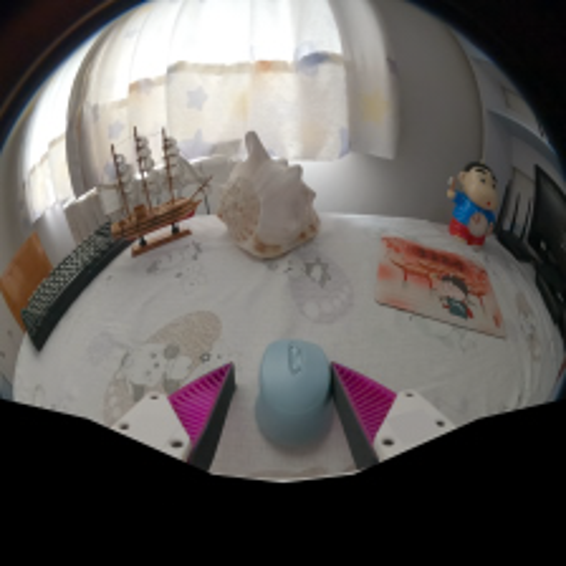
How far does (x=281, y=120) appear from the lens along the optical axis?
449 mm

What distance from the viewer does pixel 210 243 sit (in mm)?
375

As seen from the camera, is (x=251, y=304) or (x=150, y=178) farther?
(x=150, y=178)

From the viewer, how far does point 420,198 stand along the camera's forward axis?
2.073 feet

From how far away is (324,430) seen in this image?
154mm

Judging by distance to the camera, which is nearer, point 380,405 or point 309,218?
point 380,405

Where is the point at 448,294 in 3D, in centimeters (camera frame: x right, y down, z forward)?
(25.8, 1.9, 27.3)

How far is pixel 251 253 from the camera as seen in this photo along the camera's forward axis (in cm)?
34.8

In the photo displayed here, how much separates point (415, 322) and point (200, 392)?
0.251 meters

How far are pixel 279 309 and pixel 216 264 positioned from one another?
0.134 meters

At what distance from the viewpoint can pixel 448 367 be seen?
0.185 m

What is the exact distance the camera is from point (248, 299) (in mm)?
273

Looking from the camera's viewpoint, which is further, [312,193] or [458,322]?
[312,193]

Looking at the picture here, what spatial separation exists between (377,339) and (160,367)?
0.237 m

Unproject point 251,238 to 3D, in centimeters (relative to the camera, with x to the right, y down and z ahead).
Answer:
(-5.0, -6.8, 33.9)

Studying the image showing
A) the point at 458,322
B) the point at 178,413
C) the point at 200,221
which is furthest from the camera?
the point at 200,221

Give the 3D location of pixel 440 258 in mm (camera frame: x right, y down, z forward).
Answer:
(303, -44, 344)

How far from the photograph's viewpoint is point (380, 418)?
3.24 inches

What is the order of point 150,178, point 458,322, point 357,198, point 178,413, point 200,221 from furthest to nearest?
point 357,198 > point 200,221 > point 150,178 > point 458,322 > point 178,413

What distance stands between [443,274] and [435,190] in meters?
0.510

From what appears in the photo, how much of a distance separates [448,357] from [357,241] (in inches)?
10.11

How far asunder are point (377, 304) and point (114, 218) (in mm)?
442

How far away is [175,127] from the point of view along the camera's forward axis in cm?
43.6
